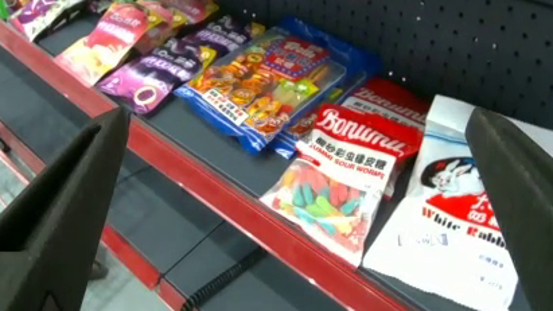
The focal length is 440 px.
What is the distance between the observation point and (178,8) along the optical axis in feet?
2.52

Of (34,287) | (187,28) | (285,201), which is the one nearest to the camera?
(34,287)

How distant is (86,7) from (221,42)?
29.3 centimetres

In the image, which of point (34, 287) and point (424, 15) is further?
point (424, 15)

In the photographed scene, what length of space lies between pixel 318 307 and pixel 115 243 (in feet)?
1.48

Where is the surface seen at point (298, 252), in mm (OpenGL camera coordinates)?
(23, -102, -471)

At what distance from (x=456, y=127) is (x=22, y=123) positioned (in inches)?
45.34

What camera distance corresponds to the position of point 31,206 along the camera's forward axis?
88mm

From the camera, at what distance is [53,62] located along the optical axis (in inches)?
27.00

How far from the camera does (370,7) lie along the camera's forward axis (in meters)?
0.60

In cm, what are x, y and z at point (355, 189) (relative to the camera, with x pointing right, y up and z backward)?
(8.3, -3.5, -46.9)

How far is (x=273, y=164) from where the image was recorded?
1.735ft

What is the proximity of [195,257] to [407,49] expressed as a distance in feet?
1.90

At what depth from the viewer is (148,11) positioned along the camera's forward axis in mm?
713

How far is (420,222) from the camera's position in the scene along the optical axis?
1.448 ft

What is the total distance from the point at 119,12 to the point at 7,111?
73.9cm

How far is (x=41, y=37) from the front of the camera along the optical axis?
2.425 ft

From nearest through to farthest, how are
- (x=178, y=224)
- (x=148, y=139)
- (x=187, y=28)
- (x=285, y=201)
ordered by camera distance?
(x=285, y=201), (x=148, y=139), (x=187, y=28), (x=178, y=224)

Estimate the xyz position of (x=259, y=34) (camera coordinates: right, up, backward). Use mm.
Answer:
(-27, 192, -697)

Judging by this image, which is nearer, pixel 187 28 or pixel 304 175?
pixel 304 175

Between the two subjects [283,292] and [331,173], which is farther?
[283,292]

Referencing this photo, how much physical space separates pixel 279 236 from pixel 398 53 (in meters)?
0.32

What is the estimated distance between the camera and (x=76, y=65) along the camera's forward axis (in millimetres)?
673
